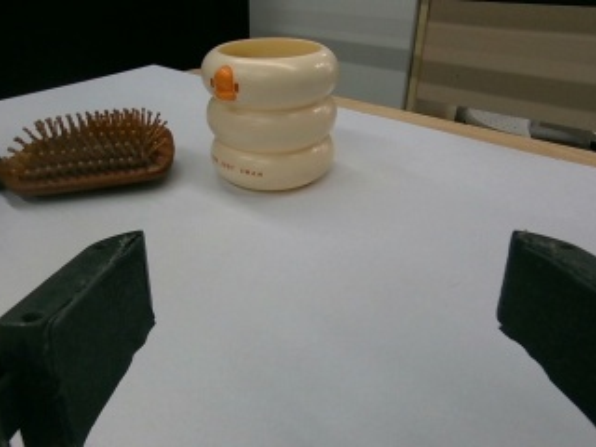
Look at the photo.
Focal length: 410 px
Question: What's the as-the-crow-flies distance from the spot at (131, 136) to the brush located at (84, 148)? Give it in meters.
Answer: The direct distance between the spot at (131, 136) and the brush located at (84, 148) works out to 0.037 m.

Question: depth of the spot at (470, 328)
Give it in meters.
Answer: The camera is separated from the spot at (470, 328) by 0.206 m.

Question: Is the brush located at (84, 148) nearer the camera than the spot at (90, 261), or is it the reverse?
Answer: Out of the brush located at (84, 148) and the spot at (90, 261), closest to the camera is the spot at (90, 261).

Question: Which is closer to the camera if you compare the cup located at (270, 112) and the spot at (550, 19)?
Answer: In the comparison between the cup located at (270, 112) and the spot at (550, 19), the closer to the camera is the cup located at (270, 112).

